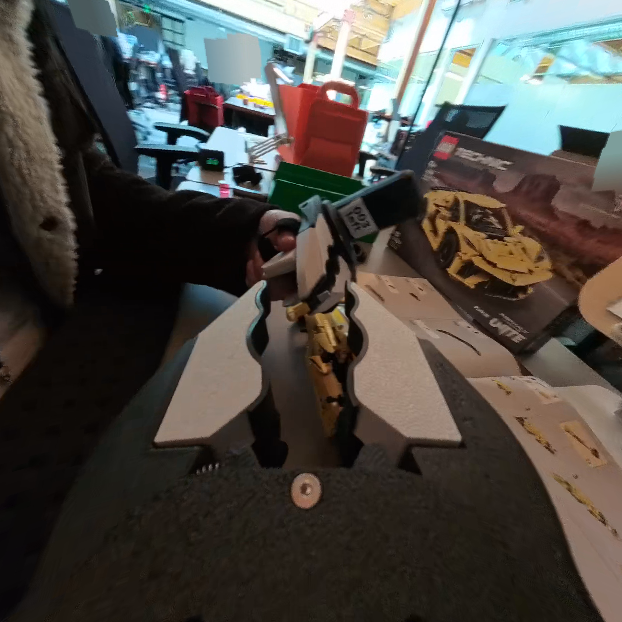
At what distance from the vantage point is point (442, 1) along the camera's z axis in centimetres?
411.2

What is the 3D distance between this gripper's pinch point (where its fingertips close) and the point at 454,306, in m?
0.460

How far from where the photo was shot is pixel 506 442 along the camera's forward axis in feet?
0.201

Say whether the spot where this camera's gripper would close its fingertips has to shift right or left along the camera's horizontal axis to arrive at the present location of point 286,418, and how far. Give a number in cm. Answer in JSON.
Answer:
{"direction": "left", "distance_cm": 2.3}

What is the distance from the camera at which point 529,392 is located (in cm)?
33.0

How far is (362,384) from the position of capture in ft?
0.250

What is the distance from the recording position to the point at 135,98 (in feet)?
11.712

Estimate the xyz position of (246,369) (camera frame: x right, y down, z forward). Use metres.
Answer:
(-0.020, 0.018, 0.081)

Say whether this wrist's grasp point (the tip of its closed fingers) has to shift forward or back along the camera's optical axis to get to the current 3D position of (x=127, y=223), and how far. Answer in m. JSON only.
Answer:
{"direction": "forward", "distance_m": 0.165}

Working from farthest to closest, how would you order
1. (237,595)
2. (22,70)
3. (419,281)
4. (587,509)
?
1. (419,281)
2. (587,509)
3. (22,70)
4. (237,595)

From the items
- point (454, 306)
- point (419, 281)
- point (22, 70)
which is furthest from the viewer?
point (419, 281)

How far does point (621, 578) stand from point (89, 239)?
594 mm

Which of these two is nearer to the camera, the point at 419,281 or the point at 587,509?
the point at 587,509

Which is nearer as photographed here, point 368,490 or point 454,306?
point 368,490

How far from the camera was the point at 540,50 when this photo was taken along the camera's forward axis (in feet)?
12.529

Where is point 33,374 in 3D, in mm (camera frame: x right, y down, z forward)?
(-228, 52, 215)

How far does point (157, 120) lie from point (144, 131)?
65.9 cm

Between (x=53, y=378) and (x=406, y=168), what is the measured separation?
1531 mm

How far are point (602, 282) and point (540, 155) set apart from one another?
0.215 metres

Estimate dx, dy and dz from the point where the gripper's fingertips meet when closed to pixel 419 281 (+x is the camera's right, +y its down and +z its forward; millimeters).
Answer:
(232, -47, 404)

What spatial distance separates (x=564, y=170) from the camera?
1.221 ft

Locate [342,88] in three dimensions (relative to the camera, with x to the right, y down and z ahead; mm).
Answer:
(114, -810, 948)

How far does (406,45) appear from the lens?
4.638 metres

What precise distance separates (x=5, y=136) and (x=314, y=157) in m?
1.016

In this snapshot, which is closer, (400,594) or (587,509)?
(400,594)

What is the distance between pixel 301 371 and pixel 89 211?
297 mm

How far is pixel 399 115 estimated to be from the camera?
3131 millimetres
